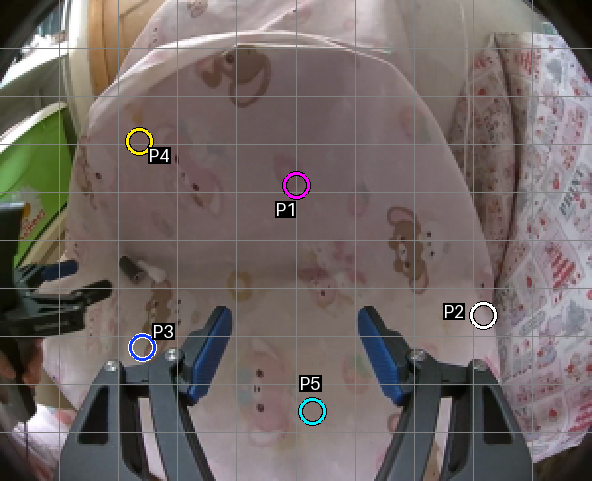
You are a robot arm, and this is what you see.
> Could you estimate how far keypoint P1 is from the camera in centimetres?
16.3 cm
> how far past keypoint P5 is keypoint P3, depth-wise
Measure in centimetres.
3.2 cm
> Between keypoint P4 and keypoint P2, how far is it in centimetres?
36.8 cm
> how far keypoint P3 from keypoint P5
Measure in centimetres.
16.2 cm
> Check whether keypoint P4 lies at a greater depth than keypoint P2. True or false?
False
